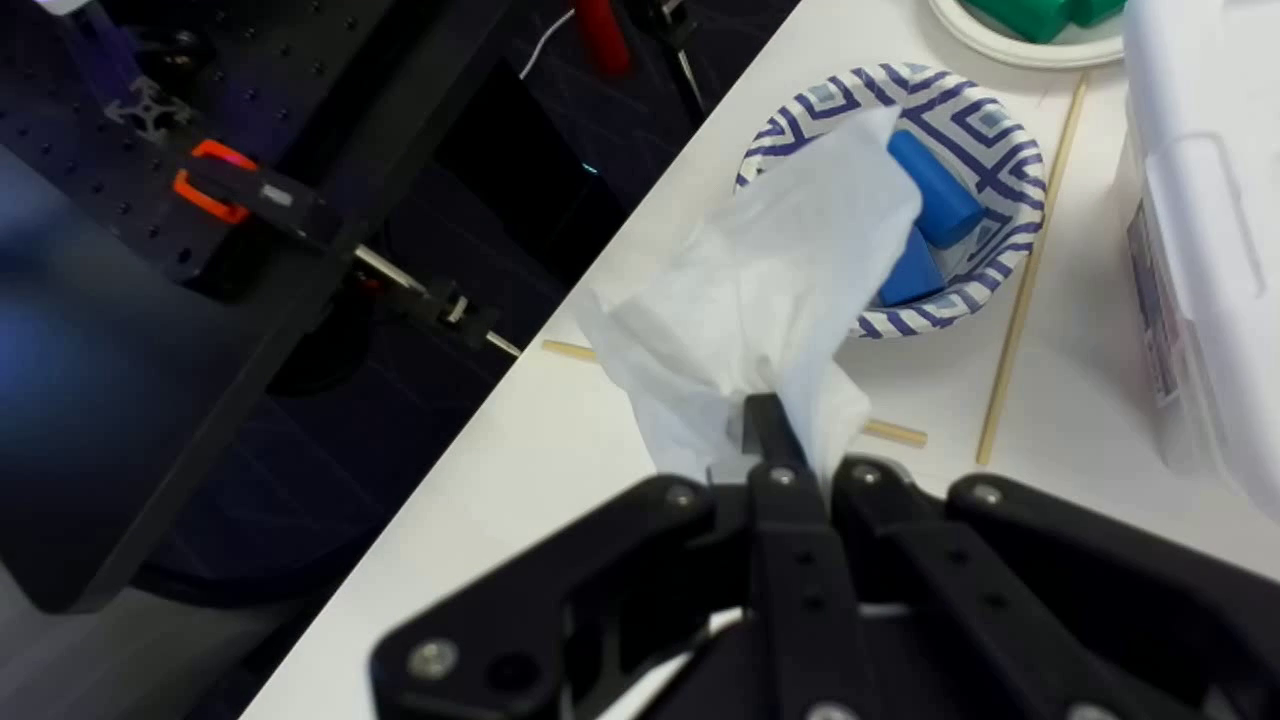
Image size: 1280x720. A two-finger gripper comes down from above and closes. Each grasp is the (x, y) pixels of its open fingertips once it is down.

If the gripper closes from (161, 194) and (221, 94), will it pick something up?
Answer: No

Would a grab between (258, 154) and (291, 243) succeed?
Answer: No

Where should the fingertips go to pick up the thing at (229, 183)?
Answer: [[242, 238], [289, 153]]

